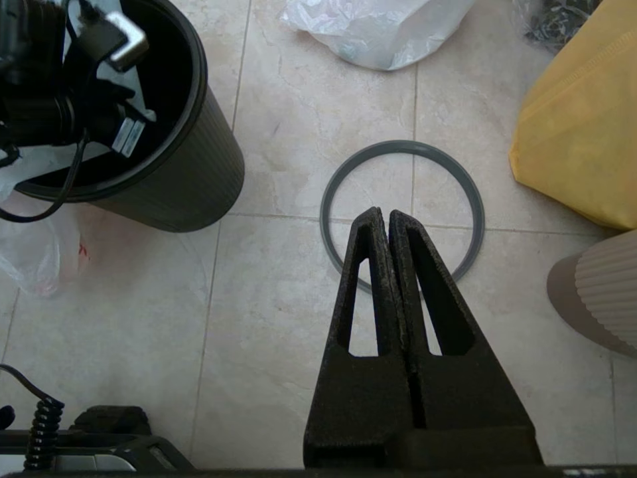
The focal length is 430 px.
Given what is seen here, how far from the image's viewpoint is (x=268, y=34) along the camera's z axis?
75.2cm

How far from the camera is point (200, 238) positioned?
0.70 m

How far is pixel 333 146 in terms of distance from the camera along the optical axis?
2.312 ft

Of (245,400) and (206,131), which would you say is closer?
(206,131)

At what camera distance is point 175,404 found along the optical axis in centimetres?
64.5

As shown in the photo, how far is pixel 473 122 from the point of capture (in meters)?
0.69

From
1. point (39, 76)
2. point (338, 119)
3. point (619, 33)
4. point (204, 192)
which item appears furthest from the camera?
point (338, 119)

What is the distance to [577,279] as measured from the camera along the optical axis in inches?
21.41

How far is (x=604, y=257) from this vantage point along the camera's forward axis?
49.1cm

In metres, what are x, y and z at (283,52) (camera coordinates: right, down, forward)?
(-0.061, -0.323, 0.744)

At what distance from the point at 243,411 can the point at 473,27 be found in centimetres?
73.1

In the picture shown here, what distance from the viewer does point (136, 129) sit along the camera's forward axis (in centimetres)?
44.3

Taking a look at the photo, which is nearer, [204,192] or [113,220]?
[204,192]

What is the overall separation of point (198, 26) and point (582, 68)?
62.2 centimetres

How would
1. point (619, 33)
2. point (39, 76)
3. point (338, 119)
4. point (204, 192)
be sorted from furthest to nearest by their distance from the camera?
point (338, 119) → point (204, 192) → point (619, 33) → point (39, 76)

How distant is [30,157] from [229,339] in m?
0.35

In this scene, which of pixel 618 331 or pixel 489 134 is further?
pixel 489 134

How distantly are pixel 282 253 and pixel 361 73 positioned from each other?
0.34 metres

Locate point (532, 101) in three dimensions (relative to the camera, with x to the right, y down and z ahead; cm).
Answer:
(31.8, -20.5, 60.9)

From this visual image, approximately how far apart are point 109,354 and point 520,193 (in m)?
0.69

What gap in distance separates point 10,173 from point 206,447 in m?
0.44

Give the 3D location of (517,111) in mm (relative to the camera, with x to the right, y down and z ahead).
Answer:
(332, -214, 689)

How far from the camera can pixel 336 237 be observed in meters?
0.68
